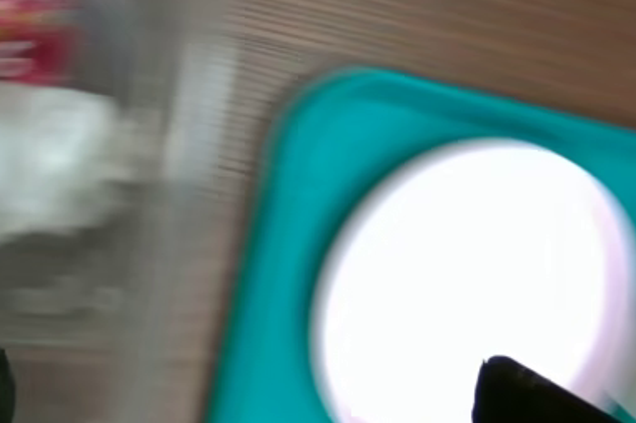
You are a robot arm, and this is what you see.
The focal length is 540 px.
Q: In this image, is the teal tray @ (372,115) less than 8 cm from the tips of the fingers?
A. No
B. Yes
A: A
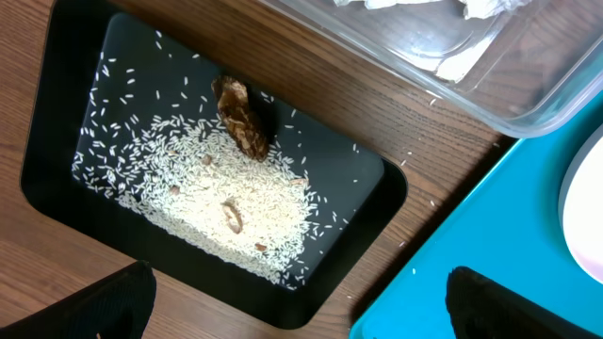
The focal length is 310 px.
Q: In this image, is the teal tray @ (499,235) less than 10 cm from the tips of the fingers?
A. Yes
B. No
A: B
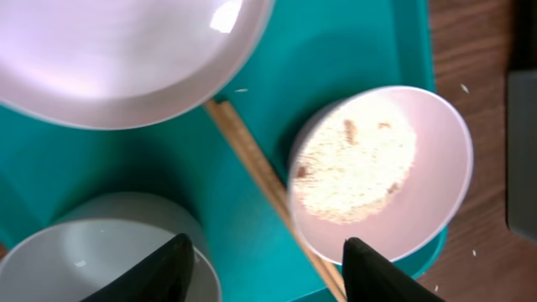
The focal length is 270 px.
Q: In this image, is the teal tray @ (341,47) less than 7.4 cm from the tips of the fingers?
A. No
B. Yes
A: A
